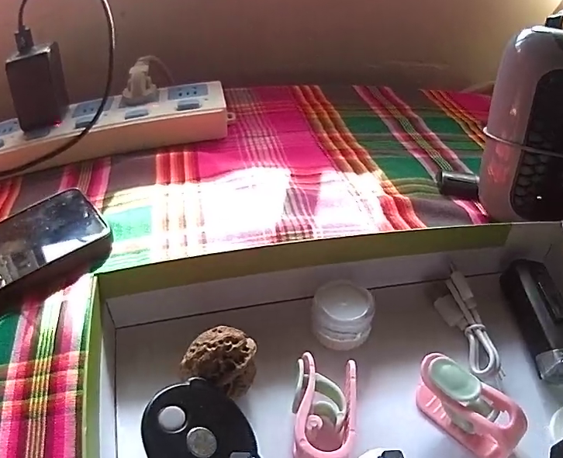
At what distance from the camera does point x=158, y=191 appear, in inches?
12.1 inches.

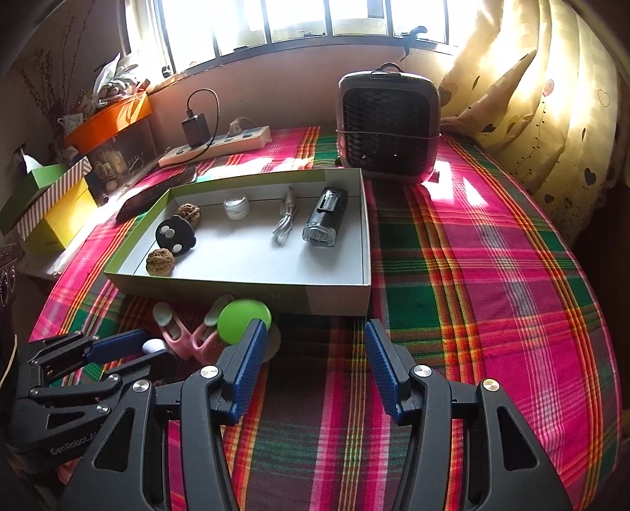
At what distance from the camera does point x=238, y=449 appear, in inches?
4.1 inches.

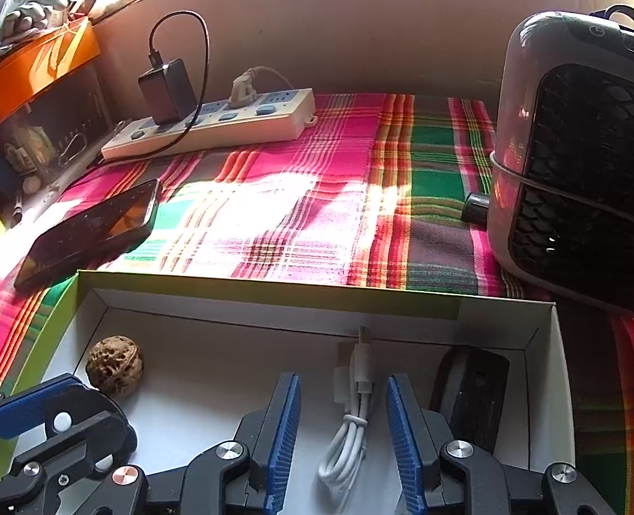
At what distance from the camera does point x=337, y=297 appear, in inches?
5.2 inches.

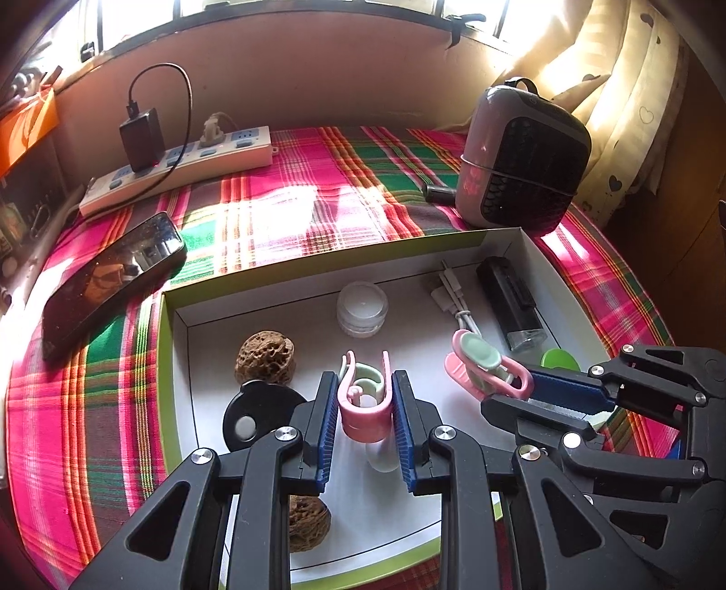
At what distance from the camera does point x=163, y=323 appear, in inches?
4.3 inches.

